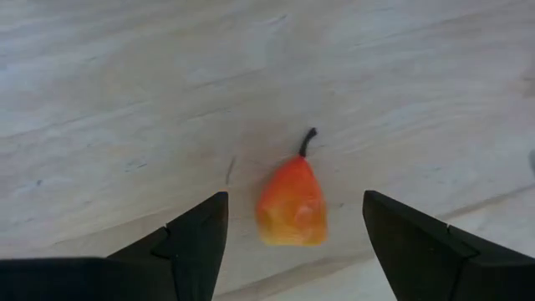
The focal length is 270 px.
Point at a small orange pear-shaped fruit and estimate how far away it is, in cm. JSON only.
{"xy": [290, 207], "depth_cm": 10.5}
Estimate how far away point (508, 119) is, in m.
0.140
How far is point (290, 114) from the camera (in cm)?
12.4
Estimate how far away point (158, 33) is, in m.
0.111
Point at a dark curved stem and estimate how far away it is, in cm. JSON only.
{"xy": [313, 132], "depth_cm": 12.6}
